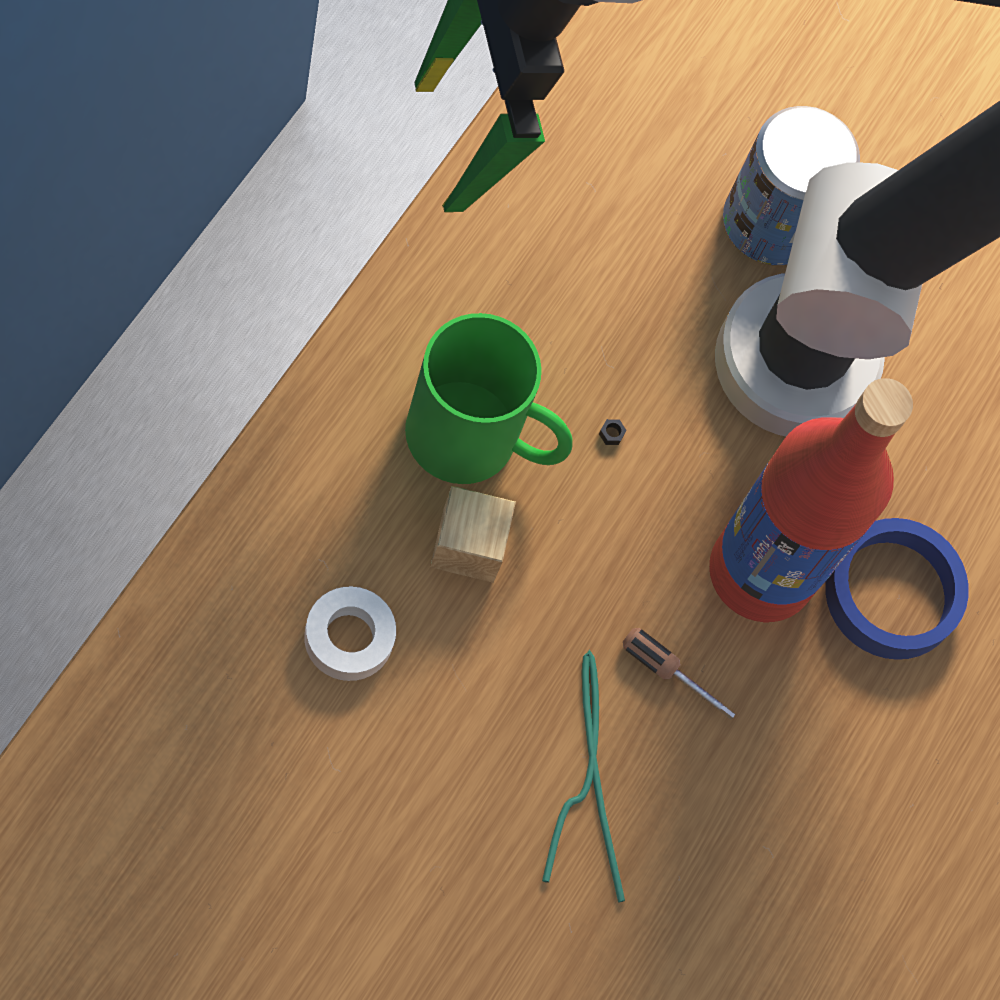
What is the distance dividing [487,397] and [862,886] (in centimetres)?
42.1

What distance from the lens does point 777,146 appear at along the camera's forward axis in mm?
1693

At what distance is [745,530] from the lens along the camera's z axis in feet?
5.244

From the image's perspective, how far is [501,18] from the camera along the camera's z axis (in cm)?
147.6

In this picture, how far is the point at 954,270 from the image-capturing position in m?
1.806

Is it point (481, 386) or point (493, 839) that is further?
point (481, 386)

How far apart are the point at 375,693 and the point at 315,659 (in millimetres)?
46

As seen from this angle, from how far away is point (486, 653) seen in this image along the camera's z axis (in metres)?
1.650

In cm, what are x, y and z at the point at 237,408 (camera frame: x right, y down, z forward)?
(-27.5, -9.6, 256.7)

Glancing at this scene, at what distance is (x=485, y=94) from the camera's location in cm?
274.2

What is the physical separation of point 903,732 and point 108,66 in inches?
34.46

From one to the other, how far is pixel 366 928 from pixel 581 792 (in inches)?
6.64

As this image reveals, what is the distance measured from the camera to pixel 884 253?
1.528 metres

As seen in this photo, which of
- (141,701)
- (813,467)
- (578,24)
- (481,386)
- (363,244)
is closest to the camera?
(813,467)

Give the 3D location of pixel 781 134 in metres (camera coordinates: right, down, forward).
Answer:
(0.195, -0.253, 1.697)

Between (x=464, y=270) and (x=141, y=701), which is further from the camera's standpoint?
(x=464, y=270)

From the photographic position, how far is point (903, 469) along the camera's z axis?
1.743 meters
